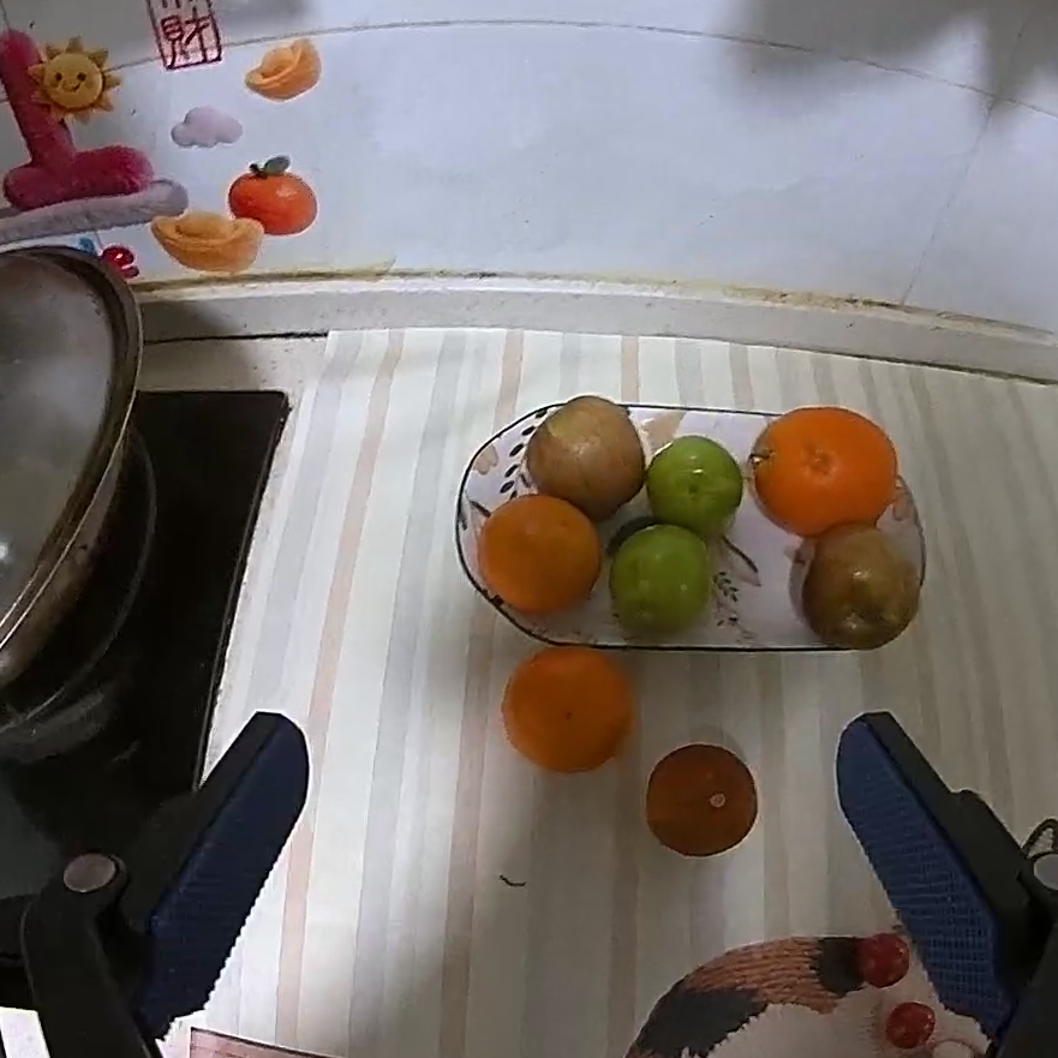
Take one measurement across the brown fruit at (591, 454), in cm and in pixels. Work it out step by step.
True size ≈ 6.4 cm
Edges: (540, 426), (643, 483)
Size in pixels = √((643 − 540)² + (483 − 426)²) = 118 px
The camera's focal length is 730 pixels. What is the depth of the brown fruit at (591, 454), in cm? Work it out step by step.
Depth = focal length × true size / size in pixels = 730 × 6.4 / 118 = 39.6 cm
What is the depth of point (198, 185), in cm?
40.2
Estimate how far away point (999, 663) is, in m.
0.394
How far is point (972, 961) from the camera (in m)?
0.065
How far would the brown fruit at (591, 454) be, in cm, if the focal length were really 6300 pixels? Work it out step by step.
Depth = focal length × true size / size in pixels = 6300 × 6.4 / 118 = 341.7 cm
